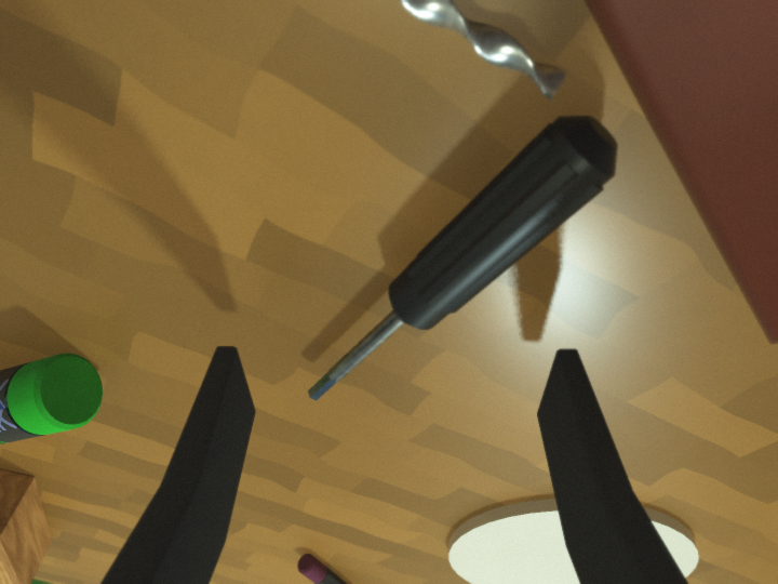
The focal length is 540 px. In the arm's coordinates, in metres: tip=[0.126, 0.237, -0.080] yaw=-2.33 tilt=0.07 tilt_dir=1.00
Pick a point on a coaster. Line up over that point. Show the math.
Coaster: at (539, 545)
Going straight down, the gripper lands at: (400, 331)
Gap right in the image ≈ 0.048 m
Gap up in the image ≈ -0.102 m
Image right, in the arm's axes = (cos(yaw), sin(yaw)) = (cos(-2.33), sin(-2.33)) = (-0.688, -0.725)
Image up, in the arm's axes = (-sin(yaw), cos(yaw)) = (0.725, -0.688)
Move = gap right × image right + gap up × image up = 0.048 × (-0.688, -0.725) + (-0.102) × (0.725, -0.688) = (-0.107, 0.035) m
Goal = tip + move = (0.126, 0.237) + (-0.107, 0.035) = (0.019, 0.272) m
Distance to move = √((-0.107)² + 0.035²) = 0.113 m
Lined up before the move (within 0.02 m)? 0.113 ≥ 0.02, so no
